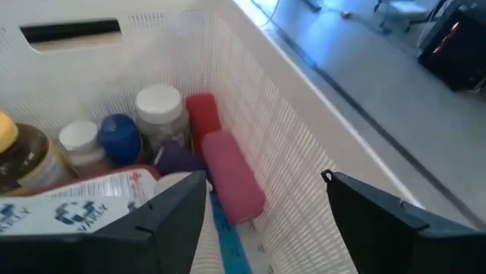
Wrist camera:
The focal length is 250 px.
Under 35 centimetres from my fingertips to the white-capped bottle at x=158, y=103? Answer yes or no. yes
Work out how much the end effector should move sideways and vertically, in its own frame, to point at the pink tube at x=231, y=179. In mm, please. left: 28 millimetres; down: 77 millimetres
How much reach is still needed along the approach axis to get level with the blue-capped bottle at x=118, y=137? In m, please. 0.160 metres
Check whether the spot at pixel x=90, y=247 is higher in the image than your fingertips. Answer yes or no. no
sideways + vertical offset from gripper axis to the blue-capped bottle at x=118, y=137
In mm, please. left: 155 millimetres; down: 40 millimetres
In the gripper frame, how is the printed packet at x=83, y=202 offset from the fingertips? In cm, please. left: 14.3 centimetres; down: 6.2 centimetres; forward: 7.0 centimetres
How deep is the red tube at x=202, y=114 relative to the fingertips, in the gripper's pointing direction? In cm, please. 22.1 centimetres
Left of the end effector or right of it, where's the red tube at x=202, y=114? left
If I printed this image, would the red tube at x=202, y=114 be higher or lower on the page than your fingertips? higher
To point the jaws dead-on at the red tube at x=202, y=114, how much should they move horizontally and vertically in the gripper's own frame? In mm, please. left: 71 millimetres; down: 31 millimetres
